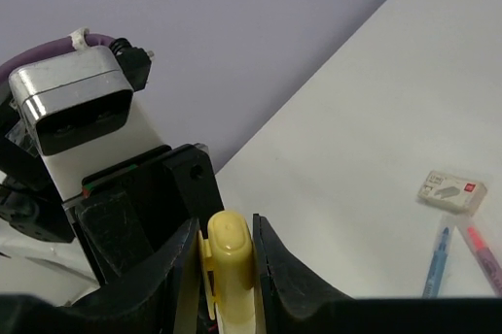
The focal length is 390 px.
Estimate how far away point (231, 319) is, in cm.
14.6
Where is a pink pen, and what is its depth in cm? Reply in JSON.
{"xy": [476, 243], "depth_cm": 33.5}
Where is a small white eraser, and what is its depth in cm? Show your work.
Position in the image: (451, 193)
Edges: (448, 210), (456, 177)
Apparent size = √((456 - 448)² + (210 - 177)²) = 34 px
Physical size ≈ 3.3 cm
Depth = focal length · physical size / apparent size = 390 · 3.3 / 34 = 37.9 cm
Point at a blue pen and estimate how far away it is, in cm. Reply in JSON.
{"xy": [439, 259], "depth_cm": 34.5}
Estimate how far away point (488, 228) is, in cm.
33.7
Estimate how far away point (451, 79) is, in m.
0.453
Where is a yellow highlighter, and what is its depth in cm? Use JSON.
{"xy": [227, 250], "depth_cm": 12.4}
